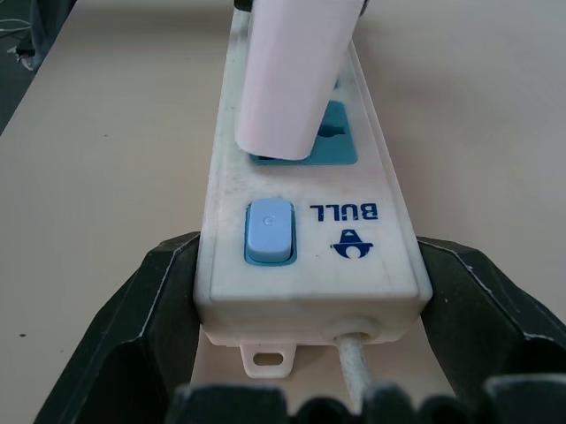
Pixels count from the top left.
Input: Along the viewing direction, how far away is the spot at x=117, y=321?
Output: 6.1 cm
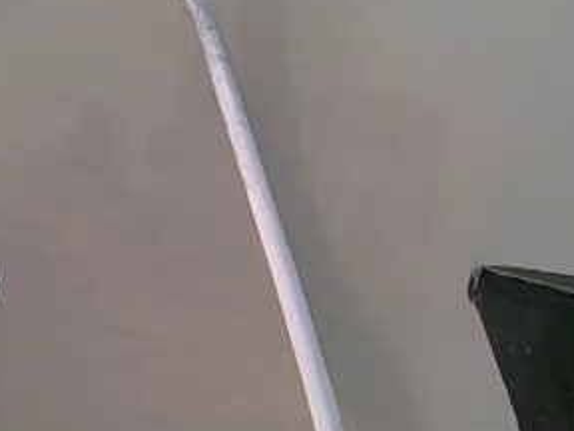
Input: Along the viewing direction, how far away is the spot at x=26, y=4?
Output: 21.5 cm
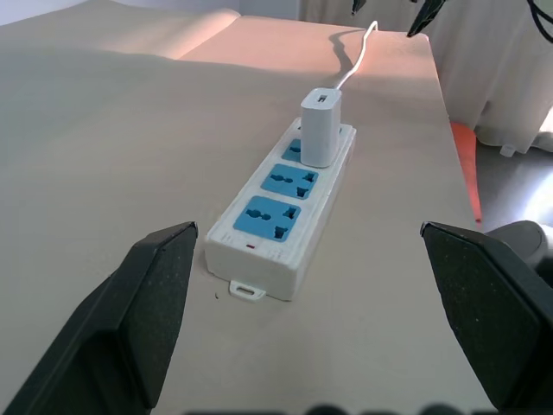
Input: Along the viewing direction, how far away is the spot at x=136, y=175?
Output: 29.8 cm
